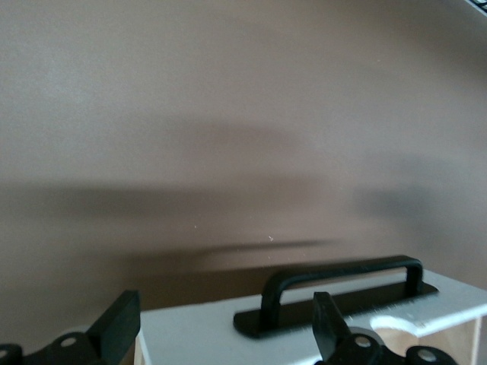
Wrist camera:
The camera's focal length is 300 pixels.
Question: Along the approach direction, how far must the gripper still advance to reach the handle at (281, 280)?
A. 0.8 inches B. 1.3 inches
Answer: B

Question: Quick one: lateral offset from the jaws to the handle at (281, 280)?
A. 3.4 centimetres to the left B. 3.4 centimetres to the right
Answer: B

